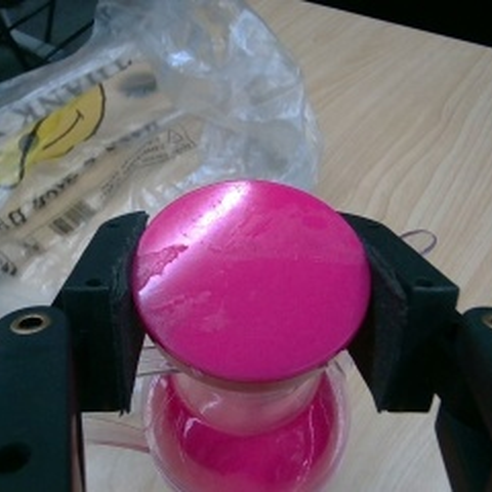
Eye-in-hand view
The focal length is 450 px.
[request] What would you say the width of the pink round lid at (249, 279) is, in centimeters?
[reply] 4.6
